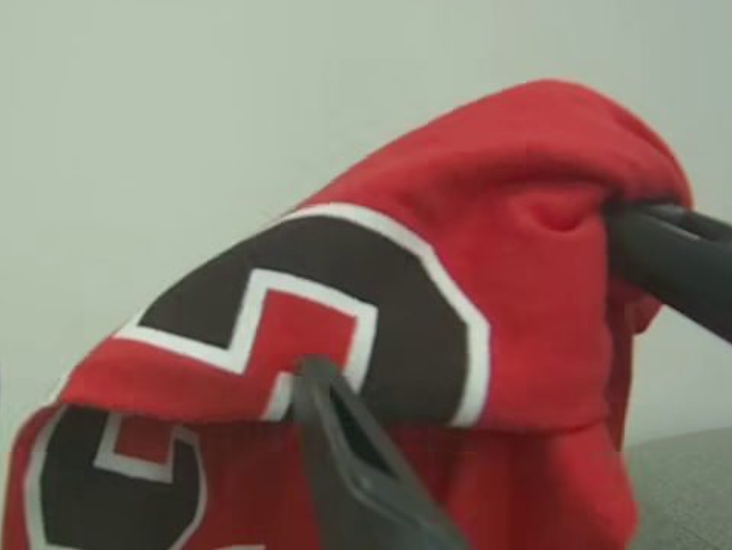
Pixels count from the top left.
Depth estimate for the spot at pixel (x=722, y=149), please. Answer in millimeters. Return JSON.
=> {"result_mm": 764}
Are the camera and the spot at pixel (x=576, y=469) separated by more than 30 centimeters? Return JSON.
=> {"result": false}
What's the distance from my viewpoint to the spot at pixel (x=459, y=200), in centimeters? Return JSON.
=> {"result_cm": 13.7}
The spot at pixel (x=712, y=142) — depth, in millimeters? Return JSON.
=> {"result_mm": 754}
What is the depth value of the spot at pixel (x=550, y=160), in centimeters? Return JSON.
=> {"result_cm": 14.2}
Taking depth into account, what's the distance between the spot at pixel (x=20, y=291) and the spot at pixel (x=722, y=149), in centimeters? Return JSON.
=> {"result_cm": 61.5}
